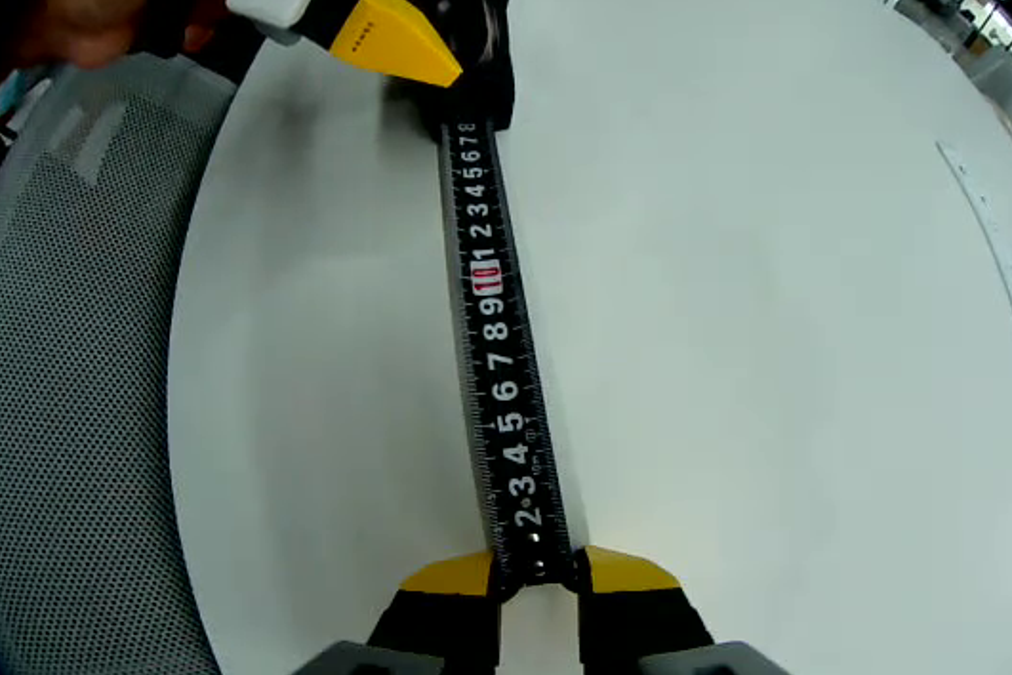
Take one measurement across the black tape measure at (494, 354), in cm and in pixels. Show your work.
Real size ≈ 2.3 cm
Edge pixels: (462, 360), (533, 347)
Apparent size = √((533 - 462)² + (360 - 347)²) = 72 px
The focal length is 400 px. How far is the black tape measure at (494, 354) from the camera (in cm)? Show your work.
Distance from the camera = focal length × real size / apparent size = 400 × 2.3 / 72 = 12.8 cm
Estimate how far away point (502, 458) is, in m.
0.118
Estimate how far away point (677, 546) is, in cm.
12.6
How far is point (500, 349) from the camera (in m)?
0.127
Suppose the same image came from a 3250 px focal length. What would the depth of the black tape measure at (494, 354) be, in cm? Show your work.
Distance from the camera = focal length × real size / apparent size = 3250 × 2.3 / 72 = 103.8 cm
